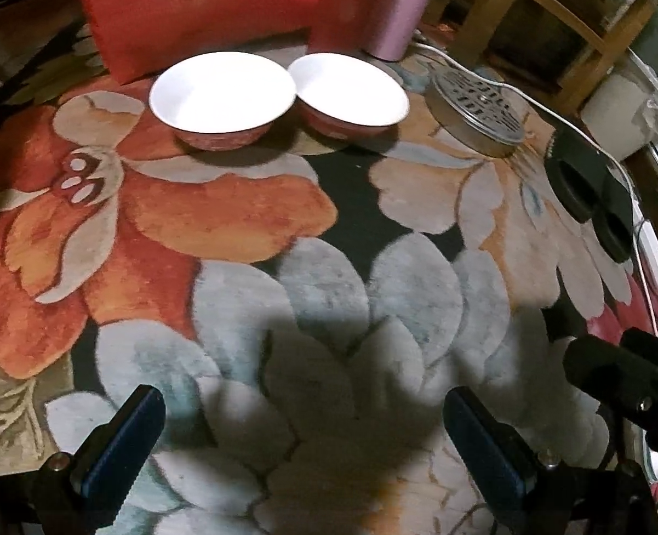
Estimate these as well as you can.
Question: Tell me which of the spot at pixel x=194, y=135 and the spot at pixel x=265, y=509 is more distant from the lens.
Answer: Probably the spot at pixel x=194, y=135.

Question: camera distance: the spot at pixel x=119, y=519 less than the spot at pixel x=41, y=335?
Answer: yes

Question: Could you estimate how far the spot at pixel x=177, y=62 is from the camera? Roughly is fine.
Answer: I'd say 29 centimetres.

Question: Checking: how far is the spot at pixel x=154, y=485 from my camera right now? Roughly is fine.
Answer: About 15 centimetres from the camera.

